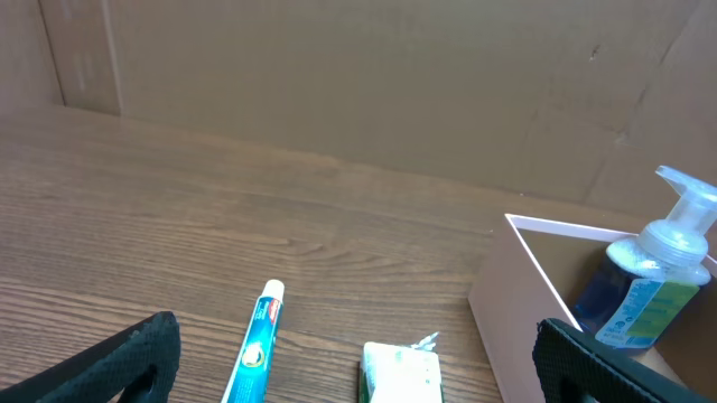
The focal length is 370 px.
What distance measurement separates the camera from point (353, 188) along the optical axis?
0.53m

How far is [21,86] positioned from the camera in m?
0.55

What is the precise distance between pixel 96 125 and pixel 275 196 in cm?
33.2

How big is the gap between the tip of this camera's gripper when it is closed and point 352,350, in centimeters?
21.5

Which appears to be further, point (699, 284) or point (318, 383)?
point (699, 284)

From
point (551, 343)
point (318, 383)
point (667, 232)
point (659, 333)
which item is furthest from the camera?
point (659, 333)

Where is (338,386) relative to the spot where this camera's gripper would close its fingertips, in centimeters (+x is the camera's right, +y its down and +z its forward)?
(-1.4, 10.0, 16.8)

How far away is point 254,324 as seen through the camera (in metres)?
0.28

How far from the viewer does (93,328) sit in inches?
10.56

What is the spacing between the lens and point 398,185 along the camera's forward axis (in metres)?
0.57

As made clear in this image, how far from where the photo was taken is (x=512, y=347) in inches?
10.86

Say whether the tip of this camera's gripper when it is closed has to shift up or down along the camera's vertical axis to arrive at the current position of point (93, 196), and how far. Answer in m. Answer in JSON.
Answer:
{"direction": "up", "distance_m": 0.041}

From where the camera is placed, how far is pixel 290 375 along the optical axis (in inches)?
10.42

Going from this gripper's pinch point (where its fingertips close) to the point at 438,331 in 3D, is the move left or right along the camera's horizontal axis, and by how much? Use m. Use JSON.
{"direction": "right", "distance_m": 0.072}

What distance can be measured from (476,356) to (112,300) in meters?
0.30

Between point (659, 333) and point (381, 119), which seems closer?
point (659, 333)

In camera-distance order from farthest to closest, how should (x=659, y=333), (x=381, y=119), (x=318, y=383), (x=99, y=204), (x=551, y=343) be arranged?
1. (x=381, y=119)
2. (x=99, y=204)
3. (x=659, y=333)
4. (x=318, y=383)
5. (x=551, y=343)

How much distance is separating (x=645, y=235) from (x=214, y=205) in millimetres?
434

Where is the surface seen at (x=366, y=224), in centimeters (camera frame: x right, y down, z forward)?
(0.9, 2.7, 45.9)

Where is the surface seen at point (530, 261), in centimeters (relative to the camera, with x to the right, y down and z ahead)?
(12.5, 4.3, 26.5)

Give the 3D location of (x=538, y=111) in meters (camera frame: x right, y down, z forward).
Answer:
(0.276, -0.142, 0.559)

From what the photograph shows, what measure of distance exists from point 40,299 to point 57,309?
1.9cm

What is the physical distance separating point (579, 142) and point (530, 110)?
103mm

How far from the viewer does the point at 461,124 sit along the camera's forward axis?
57.8 cm

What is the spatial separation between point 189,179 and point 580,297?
467 mm

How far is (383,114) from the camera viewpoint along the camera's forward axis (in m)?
0.58
